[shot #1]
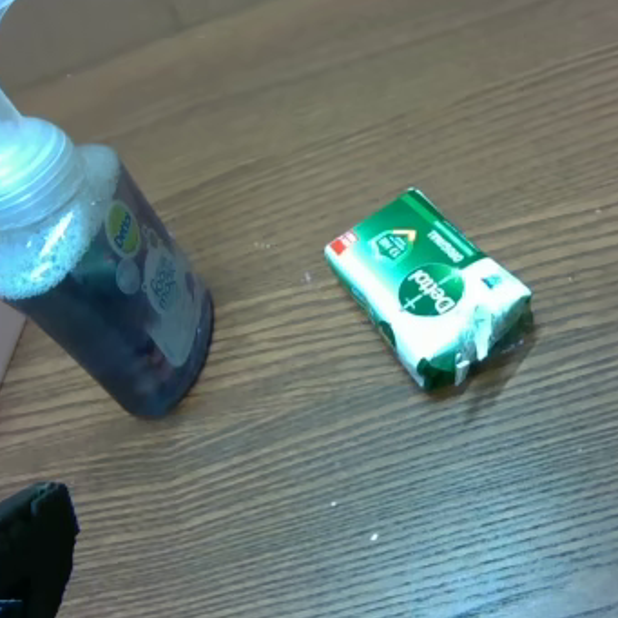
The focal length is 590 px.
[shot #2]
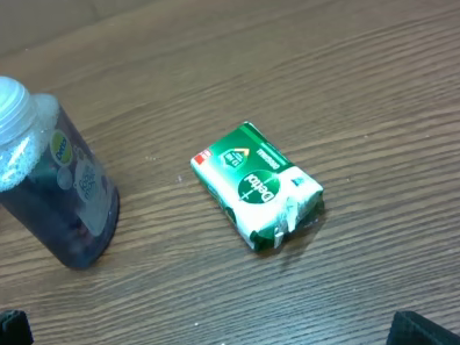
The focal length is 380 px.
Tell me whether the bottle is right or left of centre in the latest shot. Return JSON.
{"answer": "left"}
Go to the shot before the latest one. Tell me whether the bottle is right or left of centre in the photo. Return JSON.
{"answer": "left"}
